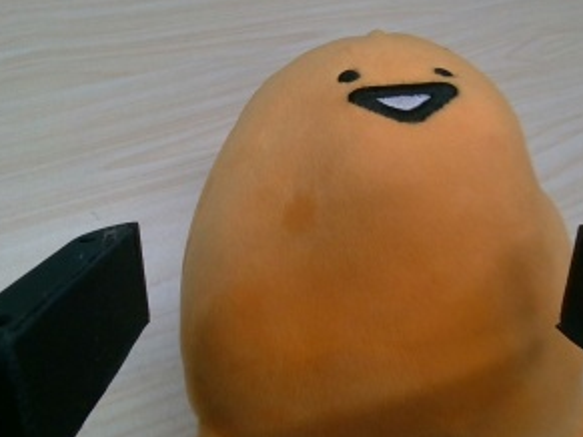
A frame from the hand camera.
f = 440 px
For this image, determine the depth of the surface at (411,21). Roughly is fine.

28 centimeters

Give the depth of the surface at (199,133) relative to the camera. Roughly is fine.

23 centimeters

Measure the straight-line distance from the surface at (125,377) to the surface at (99,49). Roughly is fine.

19 centimeters

Is it more than 10 centimeters from the camera to the surface at (205,155)? Write 1 for yes and 0 for no.

1

Is it the surface at (125,377) or the surface at (99,49) that's farther from the camera?

The surface at (99,49)

